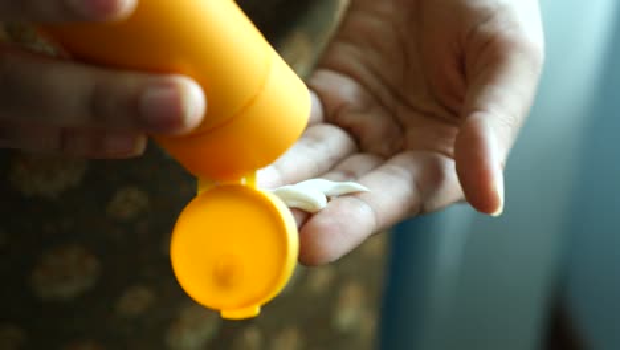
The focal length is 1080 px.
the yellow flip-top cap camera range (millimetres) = 306
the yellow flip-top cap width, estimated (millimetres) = 36
